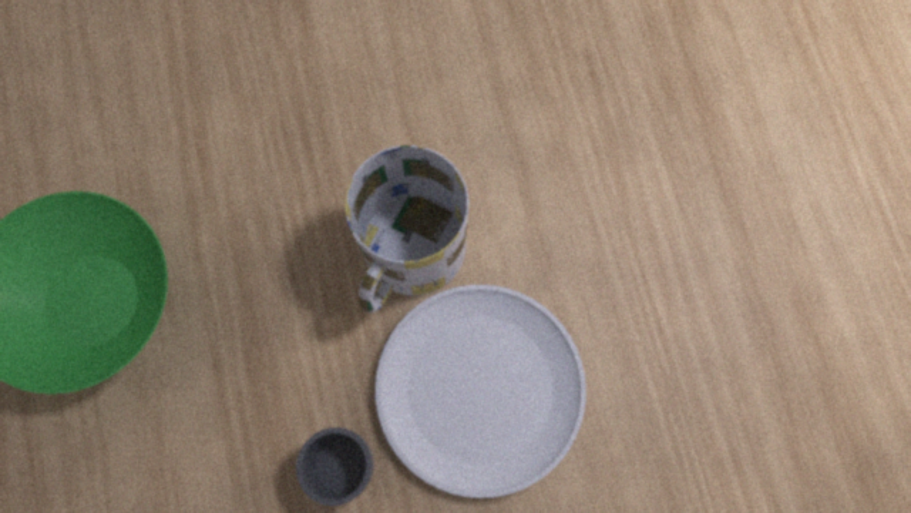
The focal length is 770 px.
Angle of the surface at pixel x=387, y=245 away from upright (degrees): 90
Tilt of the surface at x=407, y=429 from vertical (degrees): 70
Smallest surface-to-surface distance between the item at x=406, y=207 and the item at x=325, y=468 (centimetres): 8.1
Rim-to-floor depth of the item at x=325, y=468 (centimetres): 3.6
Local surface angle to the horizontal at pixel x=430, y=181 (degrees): 90
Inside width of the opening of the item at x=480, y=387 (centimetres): 14.6
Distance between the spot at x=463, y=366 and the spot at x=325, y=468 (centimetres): 12.3
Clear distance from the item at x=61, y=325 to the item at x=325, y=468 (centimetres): 13.0
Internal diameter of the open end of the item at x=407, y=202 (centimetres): 7.8
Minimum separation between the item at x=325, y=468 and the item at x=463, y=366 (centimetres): 1.3
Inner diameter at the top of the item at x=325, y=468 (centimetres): 4.4
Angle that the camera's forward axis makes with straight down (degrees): 14
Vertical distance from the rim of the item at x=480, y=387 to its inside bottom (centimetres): 1.1
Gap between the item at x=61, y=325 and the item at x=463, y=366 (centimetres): 15.6
